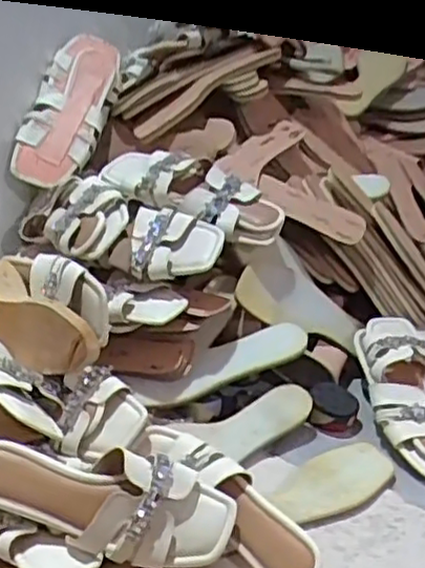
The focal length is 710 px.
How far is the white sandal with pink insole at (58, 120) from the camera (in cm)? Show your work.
Edges: (103, 40), (34, 186)
True size ~ 20.7 cm
Size in the image = sqrt((103 - 34)**2 + (186 - 40)**2) = 161 px
Distance from the camera = focal length * true size / size in the image = 710 * 20.7 / 161 = 91.3 cm
